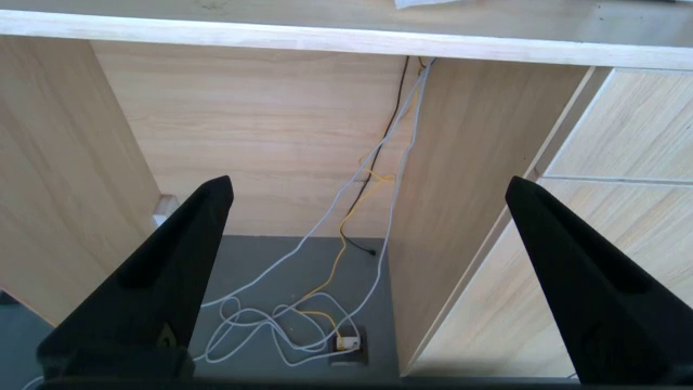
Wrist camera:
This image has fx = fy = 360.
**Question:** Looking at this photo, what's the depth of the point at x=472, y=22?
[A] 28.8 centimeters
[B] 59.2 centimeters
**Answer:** [A]

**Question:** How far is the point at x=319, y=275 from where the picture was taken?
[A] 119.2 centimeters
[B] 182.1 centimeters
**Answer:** [A]

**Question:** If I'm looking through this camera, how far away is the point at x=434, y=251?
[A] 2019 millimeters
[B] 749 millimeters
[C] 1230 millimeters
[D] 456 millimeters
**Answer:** [B]

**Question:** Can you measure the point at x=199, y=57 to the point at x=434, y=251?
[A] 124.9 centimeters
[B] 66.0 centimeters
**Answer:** [B]

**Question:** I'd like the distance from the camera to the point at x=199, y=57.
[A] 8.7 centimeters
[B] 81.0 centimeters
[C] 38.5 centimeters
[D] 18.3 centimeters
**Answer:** [B]

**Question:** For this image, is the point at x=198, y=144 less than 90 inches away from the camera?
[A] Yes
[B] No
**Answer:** [A]

